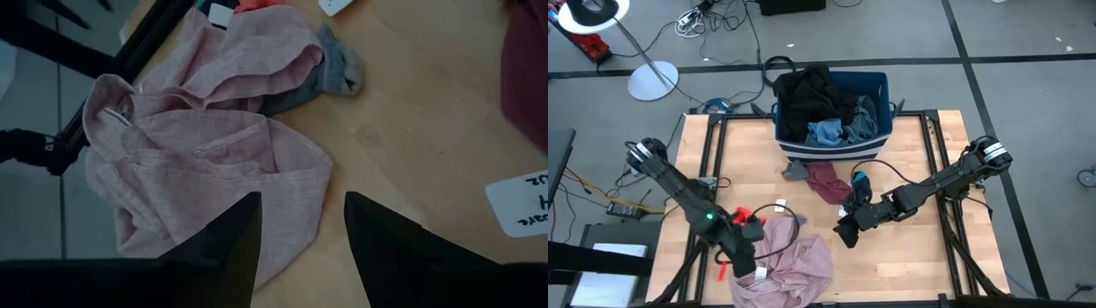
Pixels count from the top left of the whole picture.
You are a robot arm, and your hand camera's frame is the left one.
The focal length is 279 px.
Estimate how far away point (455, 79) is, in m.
0.212
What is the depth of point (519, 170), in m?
0.177
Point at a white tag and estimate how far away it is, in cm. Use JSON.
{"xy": [523, 201], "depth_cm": 17.2}
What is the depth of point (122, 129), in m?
0.312
